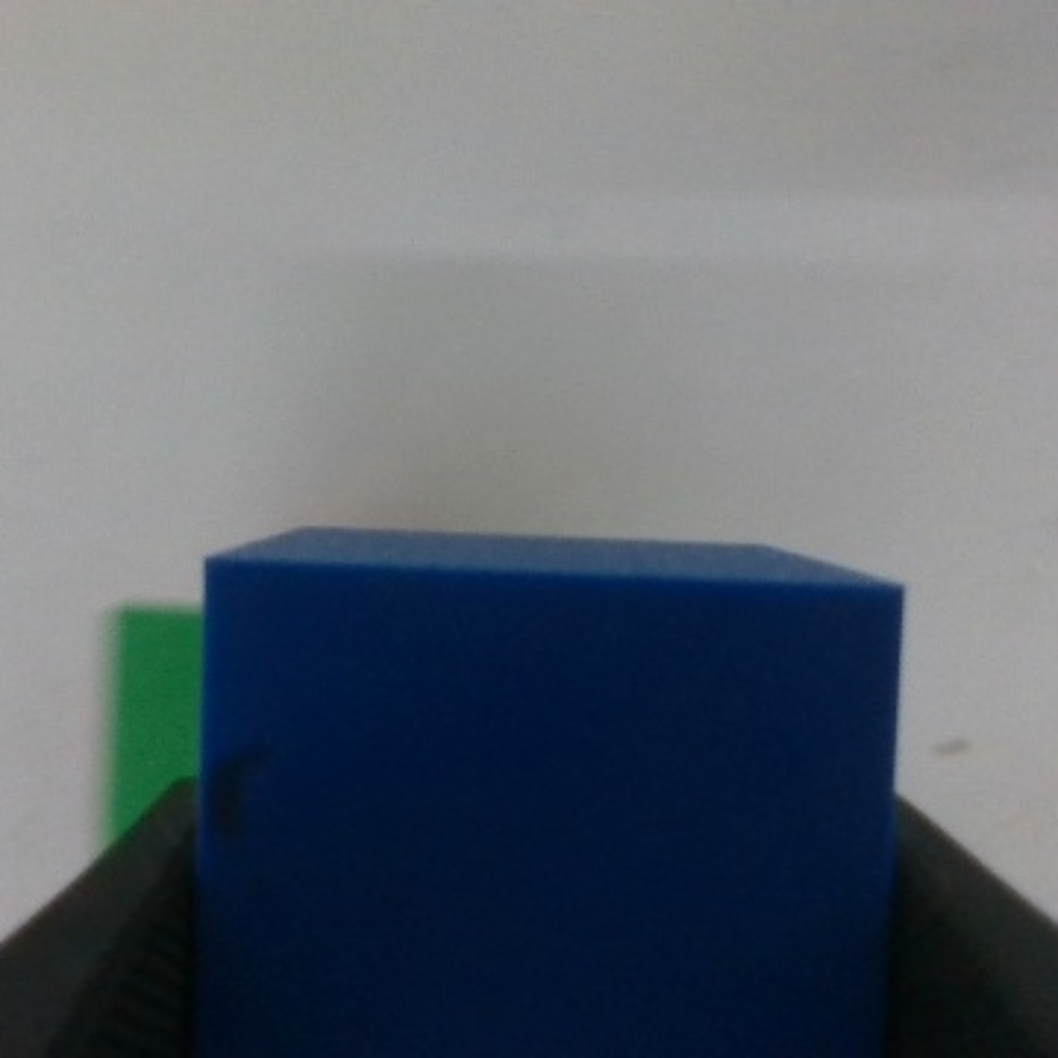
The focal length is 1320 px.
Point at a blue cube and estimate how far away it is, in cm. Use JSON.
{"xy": [545, 853], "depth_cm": 10.2}
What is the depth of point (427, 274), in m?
0.330
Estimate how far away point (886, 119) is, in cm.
33.7
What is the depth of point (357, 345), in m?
0.326
